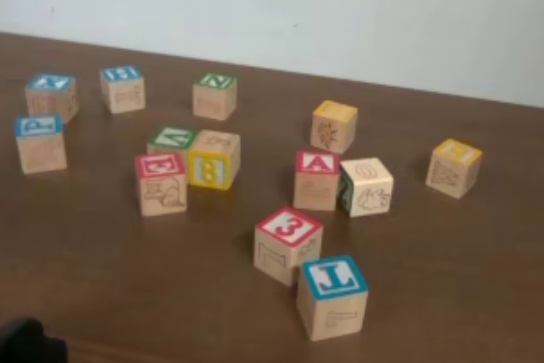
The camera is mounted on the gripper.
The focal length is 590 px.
To pick up the yellow-faced cube located at column 456, row 160, how wide is it across?
Answer: About 1.5 inches.
So which is further, the yellow-faced cube located at column 456, row 160 or the blue-faced cube located at column 333, row 286?
Answer: The yellow-faced cube.
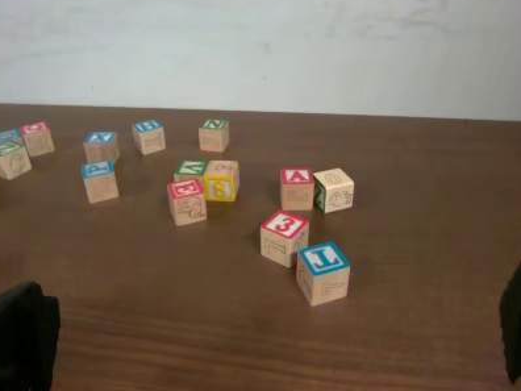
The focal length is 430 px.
To pick up the blue-faced cube located at column 321, row 260, how wide is it across?
Answer: About 1.6 inches.
